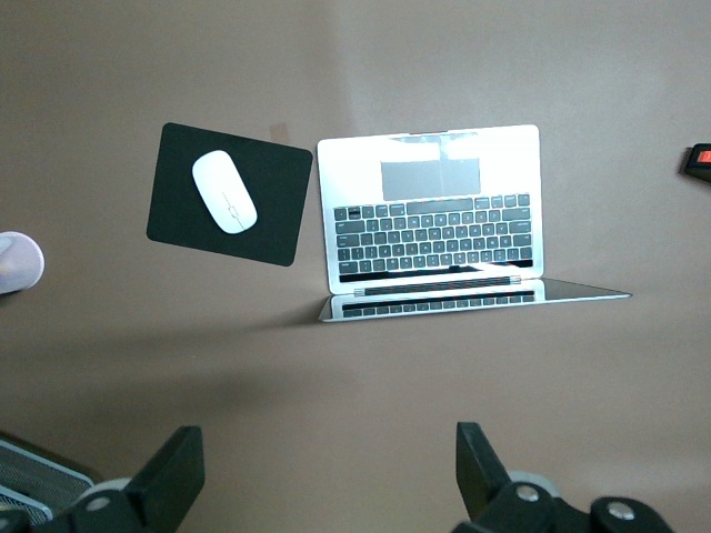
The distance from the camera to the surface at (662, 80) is 586 millimeters.
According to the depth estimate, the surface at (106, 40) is 566 millimeters from the camera.
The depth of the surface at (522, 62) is 580 millimeters.
